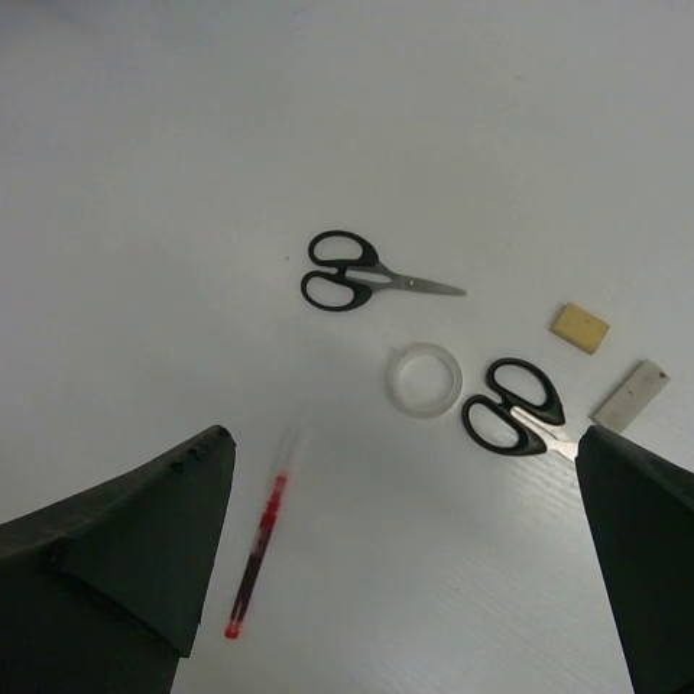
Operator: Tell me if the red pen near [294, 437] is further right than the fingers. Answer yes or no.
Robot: no
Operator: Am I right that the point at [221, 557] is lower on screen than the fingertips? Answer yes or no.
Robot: yes
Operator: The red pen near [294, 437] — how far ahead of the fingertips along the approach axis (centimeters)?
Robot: approx. 13.7 centimeters
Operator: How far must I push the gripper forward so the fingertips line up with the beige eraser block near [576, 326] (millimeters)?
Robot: approx. 182 millimeters
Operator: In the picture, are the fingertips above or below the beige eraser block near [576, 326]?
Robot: below
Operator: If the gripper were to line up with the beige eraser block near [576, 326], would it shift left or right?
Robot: right
